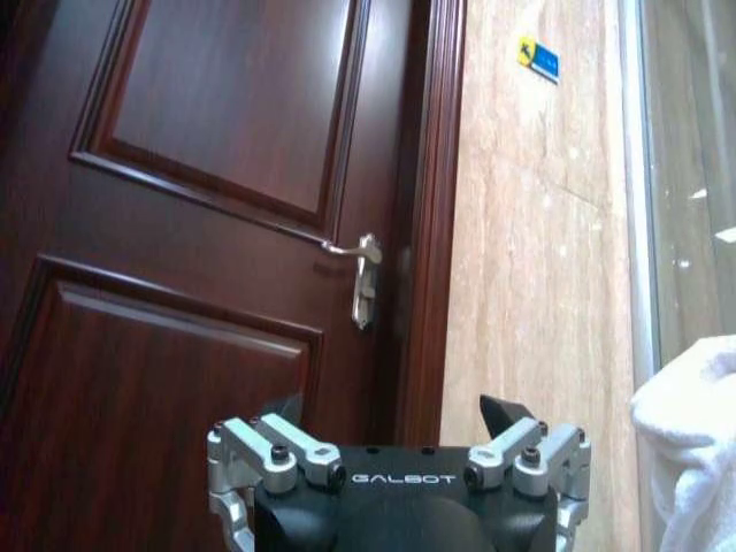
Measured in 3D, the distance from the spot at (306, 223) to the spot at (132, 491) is 43.6 centimetres.
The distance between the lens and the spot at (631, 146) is 96.9 centimetres.
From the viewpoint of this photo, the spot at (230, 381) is 63.6 centimetres away.
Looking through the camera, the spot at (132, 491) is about 56.2 centimetres away.
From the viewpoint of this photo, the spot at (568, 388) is 76.4 centimetres away.
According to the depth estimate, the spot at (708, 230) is 100.9 centimetres from the camera.
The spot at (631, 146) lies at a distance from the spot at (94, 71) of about 120.5 centimetres.
